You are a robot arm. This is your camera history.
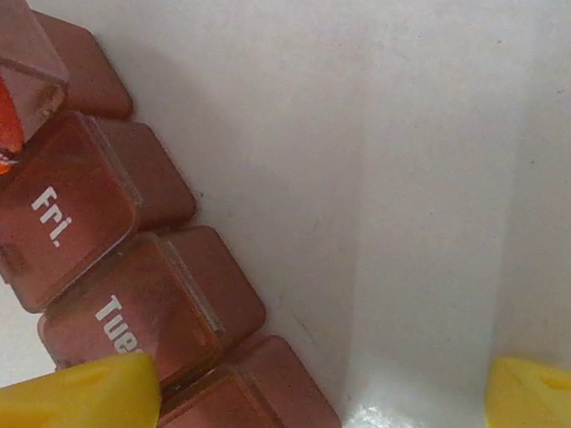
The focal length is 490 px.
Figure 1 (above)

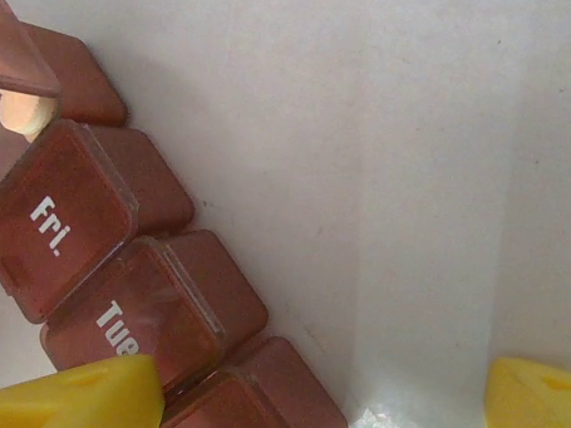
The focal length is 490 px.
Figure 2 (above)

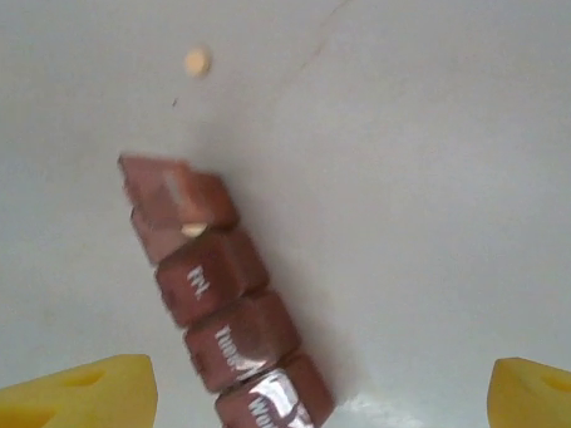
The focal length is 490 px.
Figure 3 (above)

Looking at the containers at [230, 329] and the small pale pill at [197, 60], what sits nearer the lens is the containers.
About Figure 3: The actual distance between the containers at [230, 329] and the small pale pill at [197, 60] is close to 11.6cm.
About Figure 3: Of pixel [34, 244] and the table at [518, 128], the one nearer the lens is the table at [518, 128].
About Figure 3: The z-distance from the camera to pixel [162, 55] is 22.9cm.
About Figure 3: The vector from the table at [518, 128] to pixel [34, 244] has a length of 25.1cm.
